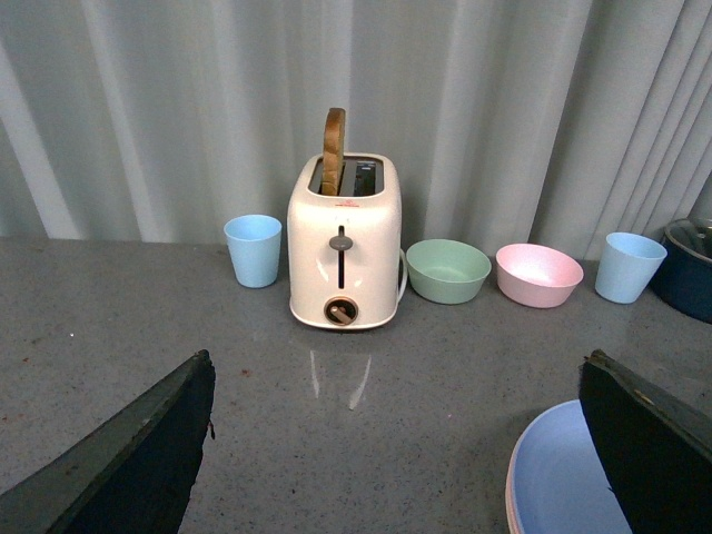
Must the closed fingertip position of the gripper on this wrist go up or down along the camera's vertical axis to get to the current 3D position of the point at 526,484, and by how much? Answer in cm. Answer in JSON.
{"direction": "down", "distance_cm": 14.9}

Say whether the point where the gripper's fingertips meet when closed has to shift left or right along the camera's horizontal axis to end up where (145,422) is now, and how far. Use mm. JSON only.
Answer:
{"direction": "left", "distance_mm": 44}

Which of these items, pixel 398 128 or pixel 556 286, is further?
pixel 398 128

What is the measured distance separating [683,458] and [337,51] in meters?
0.608

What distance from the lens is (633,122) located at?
596mm

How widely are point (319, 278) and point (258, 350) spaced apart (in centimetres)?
11.3

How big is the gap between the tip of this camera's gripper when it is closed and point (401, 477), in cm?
32.1

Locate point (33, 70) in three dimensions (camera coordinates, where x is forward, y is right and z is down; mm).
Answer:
(597, -436, -275)

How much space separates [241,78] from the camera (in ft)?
1.914

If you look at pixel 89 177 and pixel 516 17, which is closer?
pixel 516 17

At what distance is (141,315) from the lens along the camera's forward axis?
56.7 centimetres

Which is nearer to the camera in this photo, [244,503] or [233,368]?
[244,503]

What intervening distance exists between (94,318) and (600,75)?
2.391 feet

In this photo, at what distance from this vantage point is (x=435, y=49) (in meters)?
0.580

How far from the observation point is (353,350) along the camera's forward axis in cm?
52.2

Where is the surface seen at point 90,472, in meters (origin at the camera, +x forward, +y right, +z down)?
(0.064, -0.038, 0.029)

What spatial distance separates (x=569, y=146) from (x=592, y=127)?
0.042 metres

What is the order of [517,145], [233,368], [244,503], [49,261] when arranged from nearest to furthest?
[244,503] < [233,368] < [517,145] < [49,261]

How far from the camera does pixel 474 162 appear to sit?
676mm

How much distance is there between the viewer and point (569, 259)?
0.641 meters

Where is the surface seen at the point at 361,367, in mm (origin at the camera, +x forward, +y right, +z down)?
(498, 6, 105)

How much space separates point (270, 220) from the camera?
0.634 meters

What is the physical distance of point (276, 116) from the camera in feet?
2.113

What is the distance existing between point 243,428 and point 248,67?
45.2 cm

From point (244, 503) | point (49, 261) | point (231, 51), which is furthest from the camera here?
point (49, 261)

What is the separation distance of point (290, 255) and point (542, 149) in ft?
1.267

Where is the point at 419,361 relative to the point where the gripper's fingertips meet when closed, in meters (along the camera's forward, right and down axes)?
(0.409, 0.065, 0.079)
